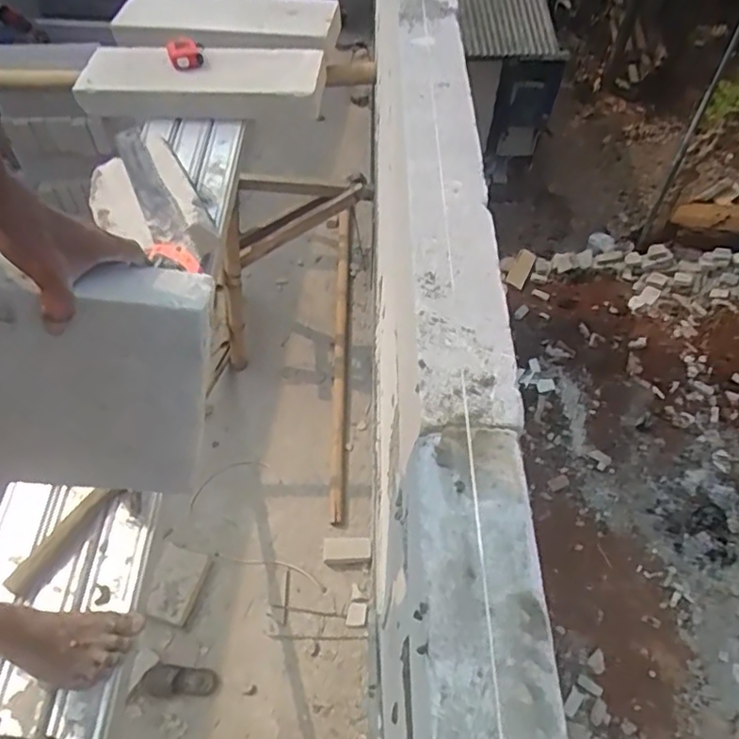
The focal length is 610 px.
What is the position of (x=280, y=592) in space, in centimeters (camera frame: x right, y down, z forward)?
(-38.7, 96.8, 264.8)

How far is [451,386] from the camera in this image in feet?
1.47

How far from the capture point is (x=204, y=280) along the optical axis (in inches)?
23.09

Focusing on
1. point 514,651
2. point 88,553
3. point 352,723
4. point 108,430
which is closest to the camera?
point 514,651

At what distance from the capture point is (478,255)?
52.6cm

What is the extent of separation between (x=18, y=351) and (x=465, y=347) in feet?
1.26

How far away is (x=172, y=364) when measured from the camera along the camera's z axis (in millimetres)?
565

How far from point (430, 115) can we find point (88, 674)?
82.2 centimetres

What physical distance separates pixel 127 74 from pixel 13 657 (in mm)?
1377

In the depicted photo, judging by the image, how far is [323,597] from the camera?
264.3 cm

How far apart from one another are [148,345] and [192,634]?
2.40 m

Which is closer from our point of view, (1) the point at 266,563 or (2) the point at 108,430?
(2) the point at 108,430

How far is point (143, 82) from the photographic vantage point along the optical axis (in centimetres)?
156.3

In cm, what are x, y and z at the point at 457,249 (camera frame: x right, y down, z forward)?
(7.5, -10.2, 52.5)

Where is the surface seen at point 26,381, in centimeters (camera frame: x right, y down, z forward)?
(-30.8, 1.1, 55.6)

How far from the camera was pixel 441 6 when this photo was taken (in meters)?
0.82

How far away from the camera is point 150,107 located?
1.60 meters

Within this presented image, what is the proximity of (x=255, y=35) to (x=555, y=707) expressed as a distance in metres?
1.74

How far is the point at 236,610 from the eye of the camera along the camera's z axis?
263.5cm

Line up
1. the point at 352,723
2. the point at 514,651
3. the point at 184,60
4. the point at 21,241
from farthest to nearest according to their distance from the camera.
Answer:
the point at 352,723
the point at 184,60
the point at 21,241
the point at 514,651

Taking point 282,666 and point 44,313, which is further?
point 282,666

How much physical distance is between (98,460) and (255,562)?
229.8cm

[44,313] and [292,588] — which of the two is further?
[292,588]
